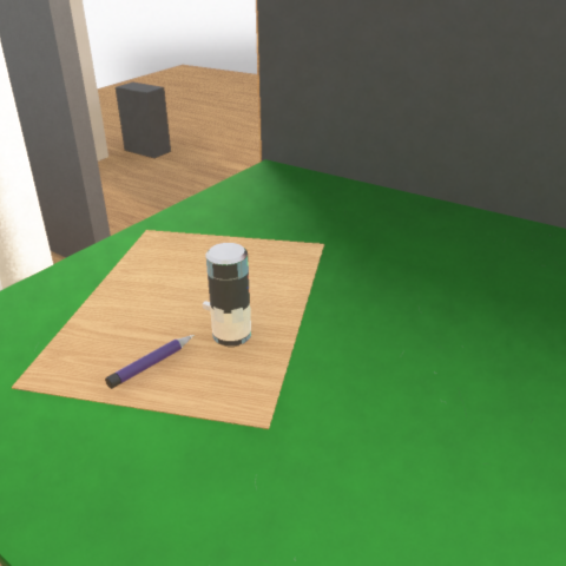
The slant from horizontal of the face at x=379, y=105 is 90 deg.
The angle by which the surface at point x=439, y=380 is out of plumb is 90 deg.
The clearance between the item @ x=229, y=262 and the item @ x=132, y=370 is 2.5 cm.
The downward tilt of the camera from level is 32 deg.
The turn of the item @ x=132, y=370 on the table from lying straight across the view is 47 deg.
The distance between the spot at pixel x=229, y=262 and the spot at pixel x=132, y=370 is 18.2 cm.
